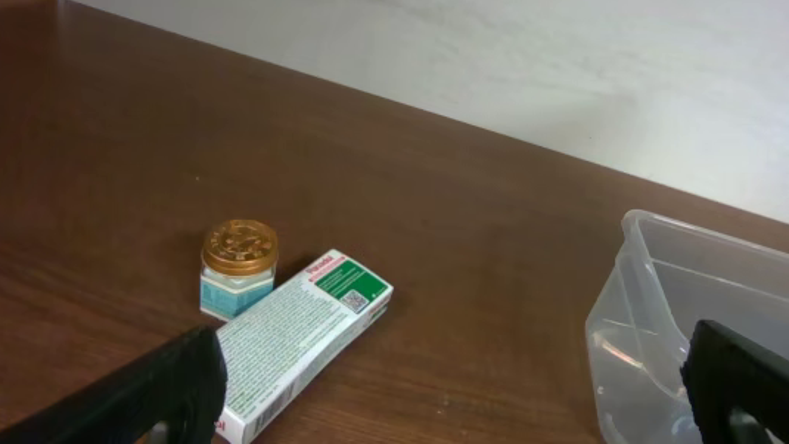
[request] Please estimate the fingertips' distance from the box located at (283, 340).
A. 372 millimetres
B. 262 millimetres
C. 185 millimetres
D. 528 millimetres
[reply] C
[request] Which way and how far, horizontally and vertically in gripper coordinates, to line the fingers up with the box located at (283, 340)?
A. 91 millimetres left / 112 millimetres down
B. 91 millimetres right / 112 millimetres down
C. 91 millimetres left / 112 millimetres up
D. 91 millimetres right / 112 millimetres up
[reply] A
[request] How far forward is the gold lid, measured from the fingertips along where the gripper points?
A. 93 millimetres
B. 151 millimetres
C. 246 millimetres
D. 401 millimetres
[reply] B
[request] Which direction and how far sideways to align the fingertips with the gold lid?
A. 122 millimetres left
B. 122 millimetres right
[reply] A
